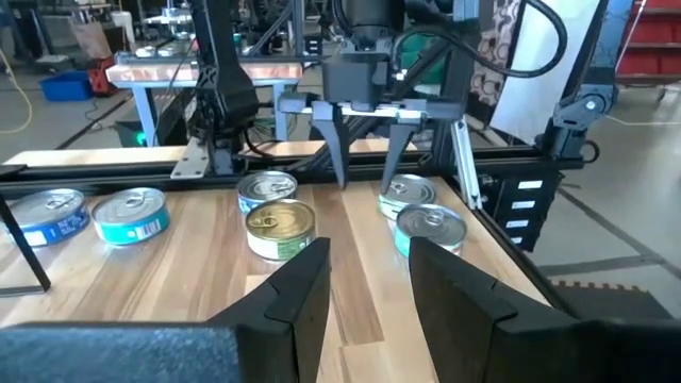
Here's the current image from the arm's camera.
<question>If a vertical line is drawn on the image halfway between the green-labelled can at 131,217 and the lid at 280,219, is the lid at 280,219 to its left or right?</question>
<answer>Right.</answer>
<question>If the aim is to nudge the lid at 280,219 so it ends up further from the green-labelled can at 131,217, should the gripper contact the lid at 280,219 on its right or left side from the camera's perspective?</question>
<answer>Left.</answer>
